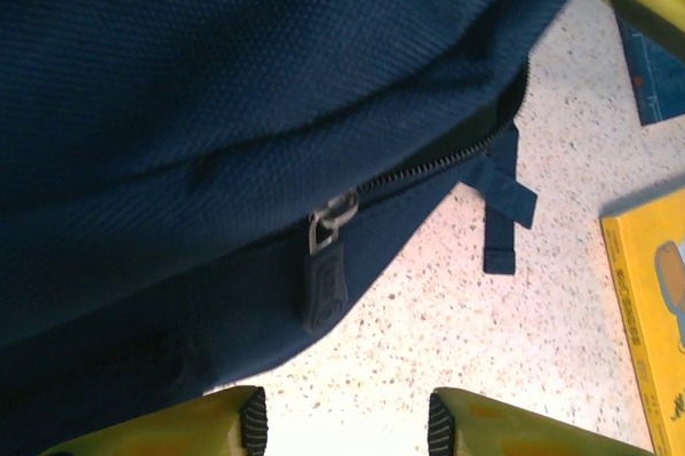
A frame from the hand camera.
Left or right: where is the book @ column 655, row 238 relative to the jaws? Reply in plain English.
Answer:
Right, no doubt.
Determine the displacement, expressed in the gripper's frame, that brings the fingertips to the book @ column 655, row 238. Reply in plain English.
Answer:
It's 232 millimetres right, 72 millimetres down and 235 millimetres forward.
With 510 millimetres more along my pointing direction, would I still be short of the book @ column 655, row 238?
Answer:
No.
